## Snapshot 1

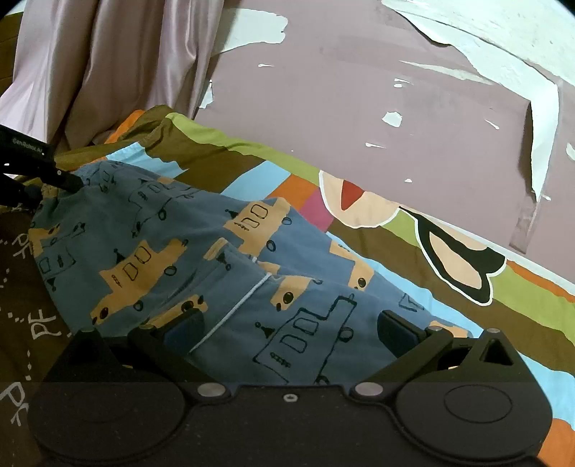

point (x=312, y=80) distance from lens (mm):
351
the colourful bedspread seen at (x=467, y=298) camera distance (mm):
227
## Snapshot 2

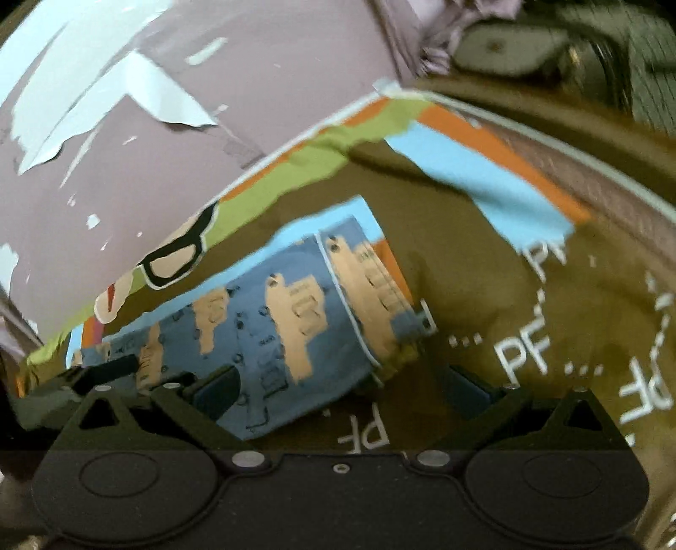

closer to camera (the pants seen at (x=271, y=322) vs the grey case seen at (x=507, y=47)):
pants
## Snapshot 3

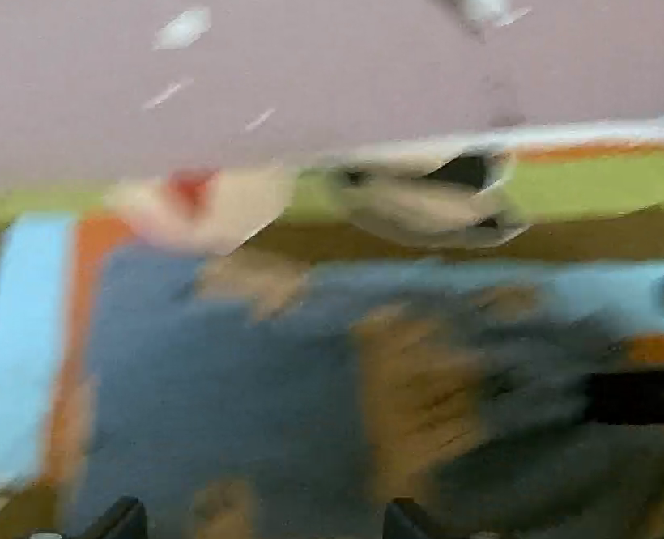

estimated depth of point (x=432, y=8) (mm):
476
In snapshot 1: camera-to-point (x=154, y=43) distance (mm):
372
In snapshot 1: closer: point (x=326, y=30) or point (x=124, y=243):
point (x=124, y=243)
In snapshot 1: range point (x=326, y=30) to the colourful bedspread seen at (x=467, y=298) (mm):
399
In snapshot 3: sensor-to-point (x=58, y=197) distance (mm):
371
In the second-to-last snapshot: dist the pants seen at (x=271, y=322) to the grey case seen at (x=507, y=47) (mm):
426
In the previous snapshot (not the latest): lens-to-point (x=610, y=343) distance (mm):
109
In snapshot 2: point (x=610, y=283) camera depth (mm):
122
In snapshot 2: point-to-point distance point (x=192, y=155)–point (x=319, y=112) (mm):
216
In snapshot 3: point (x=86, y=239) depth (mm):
333
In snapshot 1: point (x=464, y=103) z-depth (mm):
281
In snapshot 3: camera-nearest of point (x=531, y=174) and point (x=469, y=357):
point (x=469, y=357)
